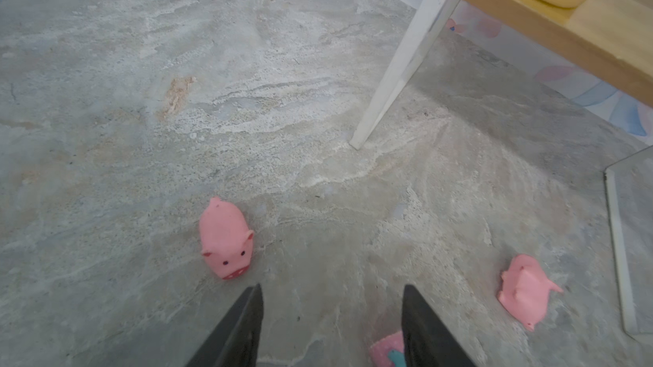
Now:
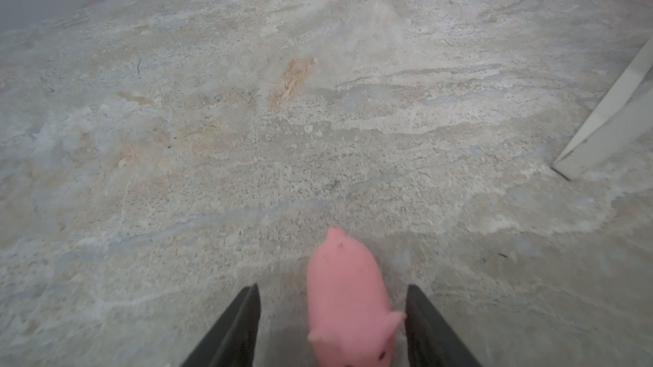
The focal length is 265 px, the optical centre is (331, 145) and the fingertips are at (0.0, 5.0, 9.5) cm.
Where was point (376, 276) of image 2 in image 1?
[239, 217]
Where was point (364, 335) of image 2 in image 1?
[232, 245]
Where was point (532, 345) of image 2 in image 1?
[326, 236]
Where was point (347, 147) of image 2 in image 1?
[223, 146]
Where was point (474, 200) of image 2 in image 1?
[304, 169]
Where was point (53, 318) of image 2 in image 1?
[2, 299]
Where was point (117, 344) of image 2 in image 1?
[66, 299]
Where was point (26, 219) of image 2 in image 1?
out of view
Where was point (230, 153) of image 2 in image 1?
[130, 161]
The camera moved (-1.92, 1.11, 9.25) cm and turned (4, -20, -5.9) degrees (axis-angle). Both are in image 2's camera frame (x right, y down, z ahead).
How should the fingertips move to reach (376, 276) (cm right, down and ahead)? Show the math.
Same point in image 1: (239, 217)
Lens distortion: small
Corrected for the turn = (239, 217) rotated by (-4, 20, 5.9) degrees = (327, 228)
Disparity in x = 327 - 376 = -49 px
Pixels from centre = 327 - 331 = -4 px
Depth = (focal length * move right - pixels from centre * move ahead) / disparity = (265 * (-1.92) - (-4) * 9.25) / (-49) = (-508.8 - (-37)) / (-49) = -471.8 / (-49) = 9.6 cm
Right of the camera ≈ 1.6 cm
Down from the camera ≈ 4.5 cm
From the fingertips = (right, down, depth) - fingertips = (1.6, 4.5, 9.6) - (0.0, 5.0, 9.5) = (1.6, -0.5, 0.1) cm
Is that point where the fingertips would close? yes
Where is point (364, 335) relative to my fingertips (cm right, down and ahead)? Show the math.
Same point in image 1: (232, 245)
Lens distortion: small
Corrected for the turn = (232, 245) rotated by (-4, 20, 5.9) degrees = (317, 253)
Disparity in y = 253 - 335 = -82 px
Pixels from centre = 253 - 145 = 108 px
Depth = (focal length * move down - pixels from centre * move ahead) / disparity = (265 * 1.11 - 108 * 9.25) / (-82) = (294.15 - 999) / (-82) = -704.85 / (-82) = 8.6 cm
Right of the camera ≈ 1.1 cm
Down from the camera ≈ 5.8 cm
From the fingertips = (right, down, depth) - fingertips = (1.1, 5.8, 8.6) - (0.0, 5.0, 9.5) = (1.1, 0.8, -0.9) cm
Is that point where the fingertips would close? yes
